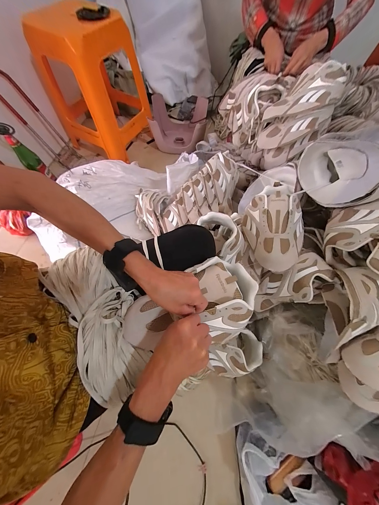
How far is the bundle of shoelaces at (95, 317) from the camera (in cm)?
32.4
